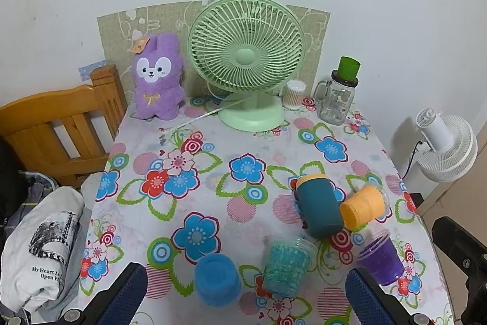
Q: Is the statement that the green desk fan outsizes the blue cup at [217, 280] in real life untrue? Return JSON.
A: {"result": "no"}
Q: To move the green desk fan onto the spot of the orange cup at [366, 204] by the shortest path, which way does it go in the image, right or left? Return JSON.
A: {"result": "right"}
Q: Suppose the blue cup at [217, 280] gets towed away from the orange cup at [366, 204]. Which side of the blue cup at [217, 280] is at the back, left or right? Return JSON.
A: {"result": "right"}
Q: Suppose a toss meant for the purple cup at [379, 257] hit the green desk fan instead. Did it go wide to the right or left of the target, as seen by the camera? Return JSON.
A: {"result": "left"}
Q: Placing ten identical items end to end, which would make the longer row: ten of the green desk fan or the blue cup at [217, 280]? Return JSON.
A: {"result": "the green desk fan"}
